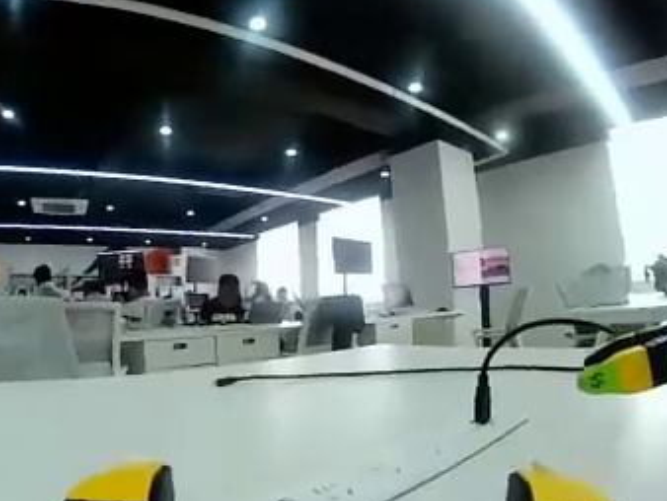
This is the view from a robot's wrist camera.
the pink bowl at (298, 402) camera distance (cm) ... not in the image
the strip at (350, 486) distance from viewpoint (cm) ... 23
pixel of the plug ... (480, 401)
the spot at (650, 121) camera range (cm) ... 351
